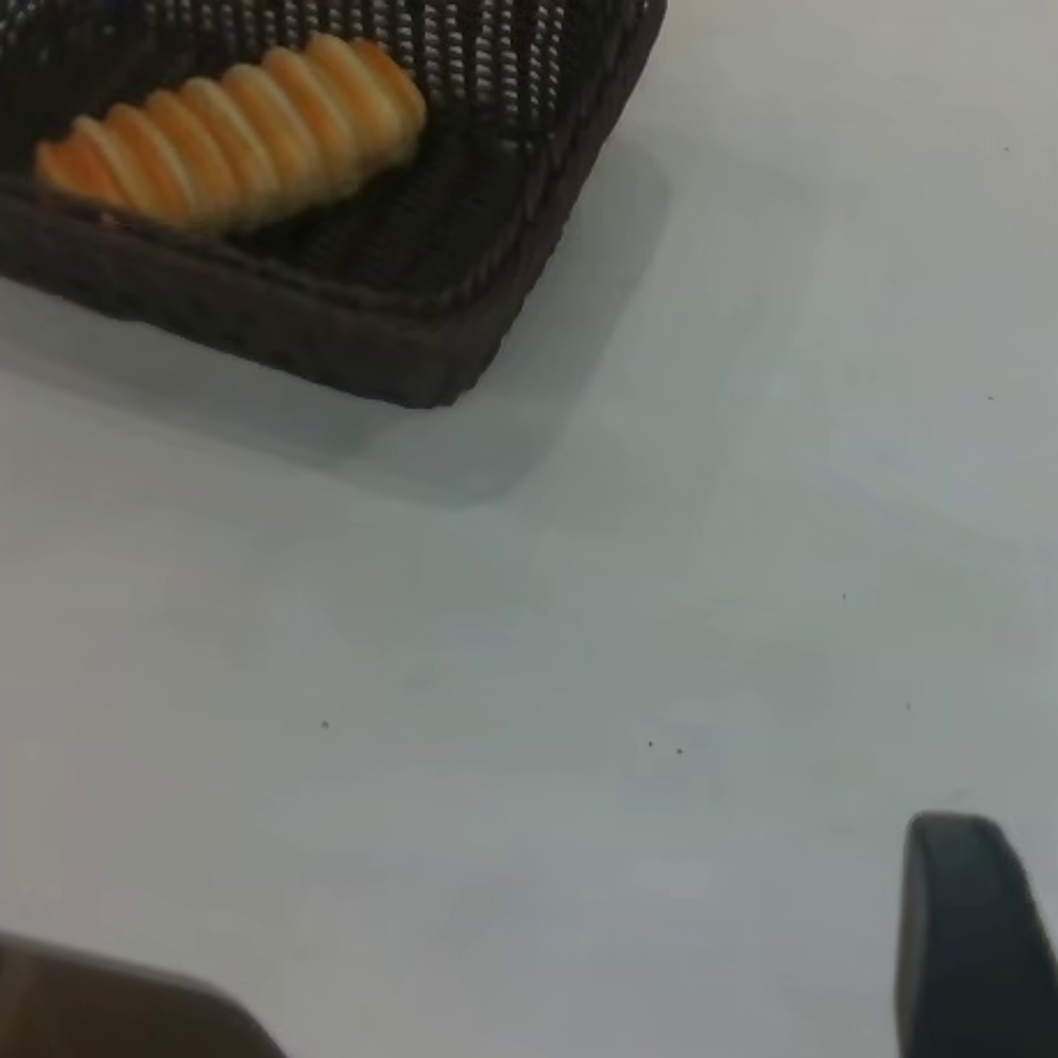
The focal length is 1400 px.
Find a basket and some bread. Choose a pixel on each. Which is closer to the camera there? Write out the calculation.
Basket: pixel (368, 324), depth ≈ 45.8 cm
Bread: pixel (271, 139), depth ≈ 52.9 cm
Comparison: 45.8 < 52.9
Answer: basket
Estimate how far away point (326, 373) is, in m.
0.518
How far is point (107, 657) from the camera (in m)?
0.473
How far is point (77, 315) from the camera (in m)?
0.549
